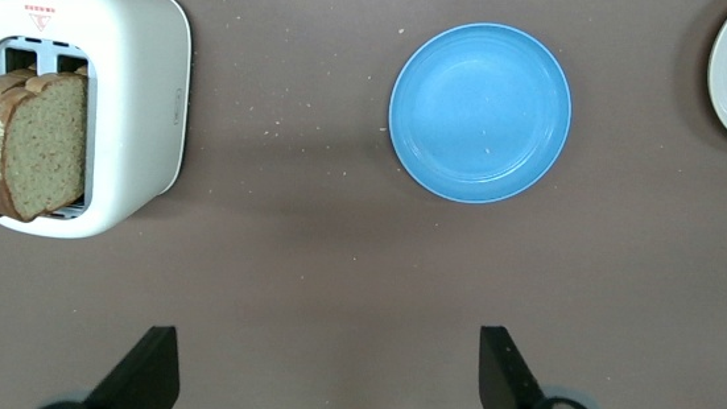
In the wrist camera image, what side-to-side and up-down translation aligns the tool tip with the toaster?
Left by 189 millimetres, then up by 134 millimetres.
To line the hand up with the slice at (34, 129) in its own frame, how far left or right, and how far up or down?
Left by 235 millimetres, then up by 53 millimetres.
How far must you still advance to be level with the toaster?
254 millimetres.
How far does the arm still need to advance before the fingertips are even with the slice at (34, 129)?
219 millimetres.
